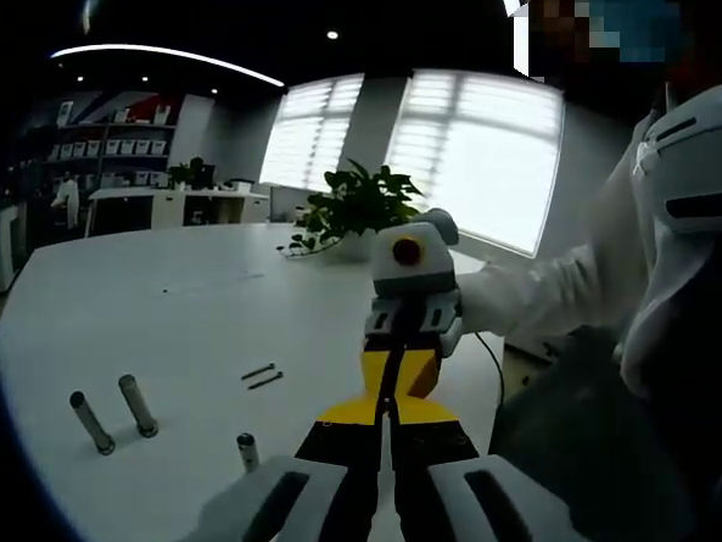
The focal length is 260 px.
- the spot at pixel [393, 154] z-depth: 9 ft
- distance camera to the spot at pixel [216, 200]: 11 ft
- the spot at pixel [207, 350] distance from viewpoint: 1 ft
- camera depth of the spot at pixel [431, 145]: 8 ft
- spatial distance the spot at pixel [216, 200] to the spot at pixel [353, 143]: 7 ft
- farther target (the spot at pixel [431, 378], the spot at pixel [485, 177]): the spot at pixel [485, 177]
